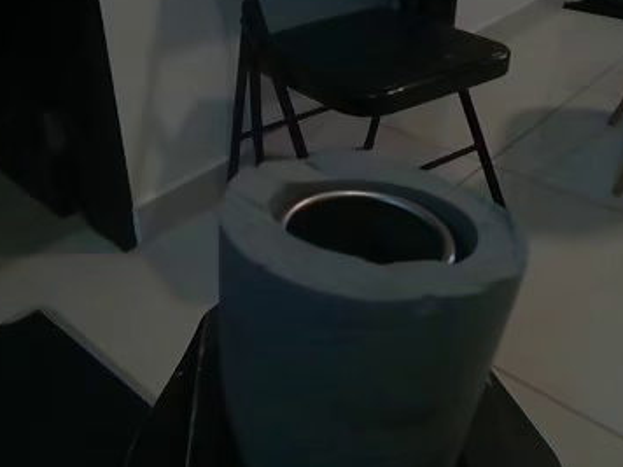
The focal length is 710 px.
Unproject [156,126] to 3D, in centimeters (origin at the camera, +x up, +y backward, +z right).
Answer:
(19.9, -129.5, -29.1)

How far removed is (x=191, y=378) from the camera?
0.07 meters

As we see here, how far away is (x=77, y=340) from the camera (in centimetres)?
117.2

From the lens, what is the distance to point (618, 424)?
105.2cm

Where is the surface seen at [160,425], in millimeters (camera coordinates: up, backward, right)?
(-19, -73, -15)

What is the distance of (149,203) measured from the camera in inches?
53.51

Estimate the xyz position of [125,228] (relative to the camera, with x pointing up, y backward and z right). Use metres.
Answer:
(0.010, -1.348, -0.361)

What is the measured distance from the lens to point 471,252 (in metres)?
0.07

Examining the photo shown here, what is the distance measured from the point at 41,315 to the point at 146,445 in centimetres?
123.8

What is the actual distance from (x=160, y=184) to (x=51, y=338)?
35.9 cm

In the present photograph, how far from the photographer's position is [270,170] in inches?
2.97

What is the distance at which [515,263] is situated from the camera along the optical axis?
0.06 m

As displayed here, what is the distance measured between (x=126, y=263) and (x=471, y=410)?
132.6 centimetres

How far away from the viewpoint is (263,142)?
1.50m

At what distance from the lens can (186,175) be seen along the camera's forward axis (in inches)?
55.57
